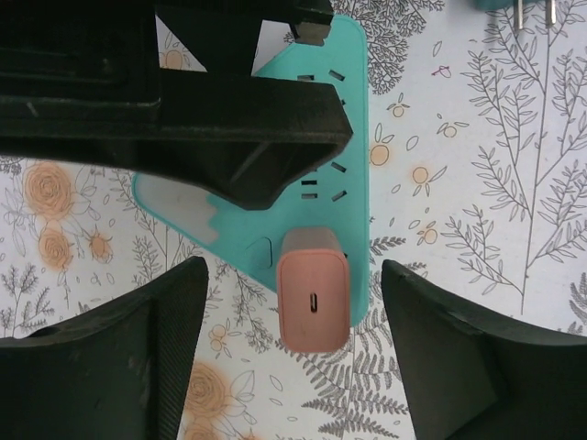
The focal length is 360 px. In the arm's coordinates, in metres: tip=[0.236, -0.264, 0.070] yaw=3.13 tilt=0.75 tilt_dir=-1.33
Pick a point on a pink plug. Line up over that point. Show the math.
Pink plug: pixel (314, 293)
Going straight down, the gripper lands at: (293, 265)
Gap right in the image: about 0.011 m
Gap up in the image: about -0.007 m
Image right, in the arm's axes = (cos(yaw), sin(yaw)) = (cos(3.13), sin(3.13)) = (-1.000, 0.012)
Image up, in the arm's axes = (-sin(yaw), cos(yaw)) = (-0.012, -1.000)
Move = gap right * image right + gap up * image up = 0.011 * (-1.000, 0.012) + (-0.007) * (-0.012, -1.000) = (-0.011, 0.007) m
Target = tip + move = (0.236, -0.264) + (-0.011, 0.007) = (0.225, -0.257) m
Length of the move = sqrt((-0.011)^2 + 0.007^2) = 0.013 m
Lined up to begin with (within 0.02 m)? 0.013 < 0.02, so yes
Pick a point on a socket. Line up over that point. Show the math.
Socket: pixel (358, 165)
Going straight down, the gripper lands at: (293, 265)
Gap right in the image: about 0.024 m
Gap up in the image: about 0.041 m
Image right, in the arm's axes = (cos(yaw), sin(yaw)) = (cos(3.13), sin(3.13)) = (-1.000, 0.012)
Image up, in the arm's axes = (-sin(yaw), cos(yaw)) = (-0.012, -1.000)
Move = gap right * image right + gap up * image up = 0.024 * (-1.000, 0.012) + 0.041 * (-0.012, -1.000) = (-0.024, -0.041) m
Target = tip + move = (0.236, -0.264) + (-0.024, -0.041) = (0.212, -0.305) m
Length of the move = sqrt((-0.024)^2 + (-0.041)^2) = 0.048 m
Lined up to begin with (within 0.02 m)? 0.048 >= 0.02, so no
